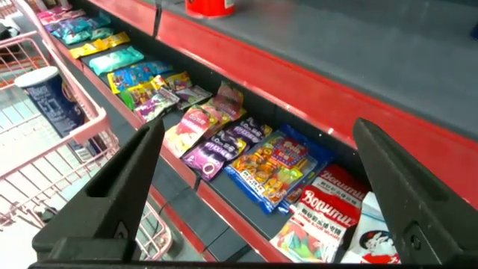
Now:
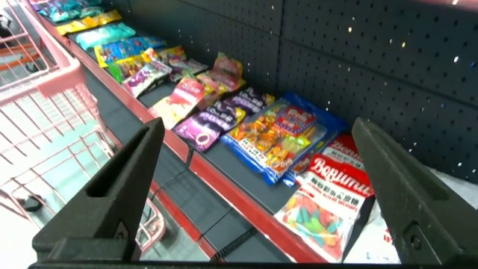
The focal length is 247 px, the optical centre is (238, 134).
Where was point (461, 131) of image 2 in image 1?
hidden
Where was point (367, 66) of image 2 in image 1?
hidden
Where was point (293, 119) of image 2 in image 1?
[287, 152]
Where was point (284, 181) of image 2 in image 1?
[280, 209]
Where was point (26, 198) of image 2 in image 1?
[43, 211]
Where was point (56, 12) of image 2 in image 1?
[68, 34]
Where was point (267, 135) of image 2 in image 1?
[264, 167]
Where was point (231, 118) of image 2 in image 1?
[233, 148]
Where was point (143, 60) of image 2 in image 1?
[152, 87]
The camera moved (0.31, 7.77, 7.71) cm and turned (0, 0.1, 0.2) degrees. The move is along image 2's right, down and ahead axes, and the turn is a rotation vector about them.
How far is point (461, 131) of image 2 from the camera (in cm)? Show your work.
Match in image 1: hidden, so can't triangulate
Estimated depth ≈ 41.6 cm
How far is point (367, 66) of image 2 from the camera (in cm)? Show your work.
Match in image 1: hidden, so can't triangulate
Estimated depth ≈ 46.9 cm
